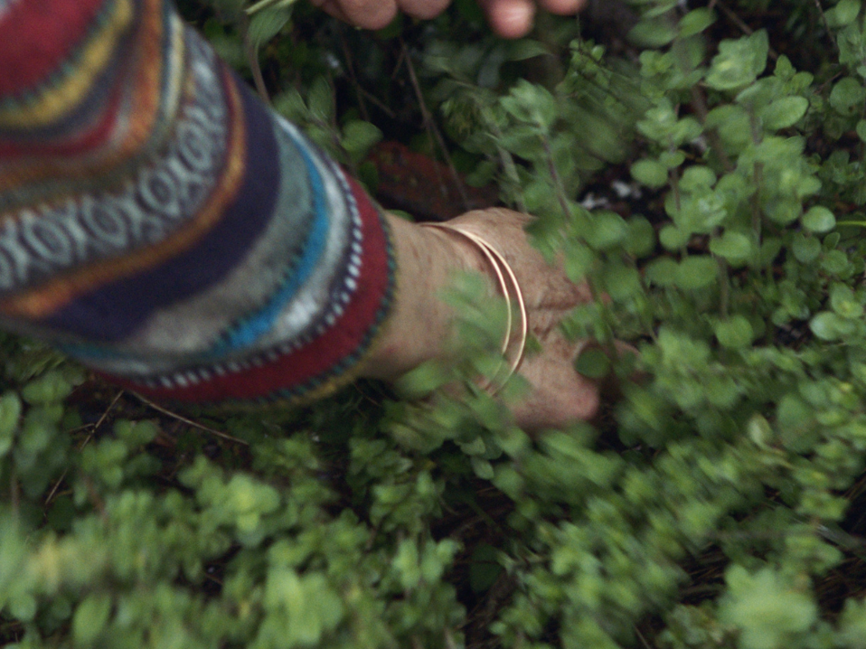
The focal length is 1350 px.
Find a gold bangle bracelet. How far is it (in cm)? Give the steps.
Pixel: (509, 294)
Endpoints: (460, 226), (521, 366)
Apparent size = sqrt((521 - 460)^2 + (366 - 226)^2) = 153 px
Real size ≈ 5.0 cm
Depth = focal length * real size / apparent size = 1350 * 5.0 / 153 = 44.1 cm
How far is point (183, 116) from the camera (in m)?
0.312
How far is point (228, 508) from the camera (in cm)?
33.9
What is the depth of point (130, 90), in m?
0.300
